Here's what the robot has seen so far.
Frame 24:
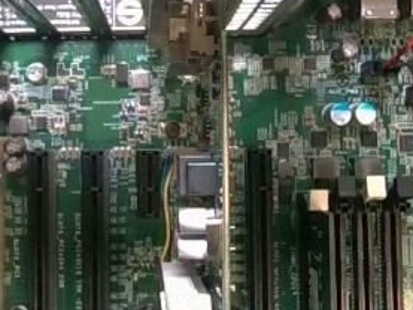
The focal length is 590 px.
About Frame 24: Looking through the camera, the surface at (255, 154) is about 8.8 in away.
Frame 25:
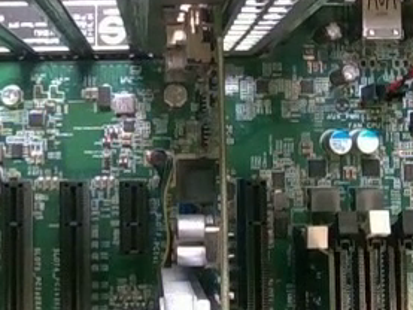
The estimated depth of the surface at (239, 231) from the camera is 8.2 in.
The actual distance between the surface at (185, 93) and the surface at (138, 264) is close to 2.5 in.
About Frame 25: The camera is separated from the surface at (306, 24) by 8.3 in.
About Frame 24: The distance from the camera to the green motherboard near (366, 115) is 8.8 in.
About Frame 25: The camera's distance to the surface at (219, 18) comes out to 5.7 in.
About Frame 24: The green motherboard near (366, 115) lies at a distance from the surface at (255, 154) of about 1.7 in.
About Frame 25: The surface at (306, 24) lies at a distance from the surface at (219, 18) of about 3.0 in.
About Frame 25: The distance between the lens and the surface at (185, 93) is 8.2 in.
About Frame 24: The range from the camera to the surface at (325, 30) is 9.0 in.
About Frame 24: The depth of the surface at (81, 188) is 8.6 in.
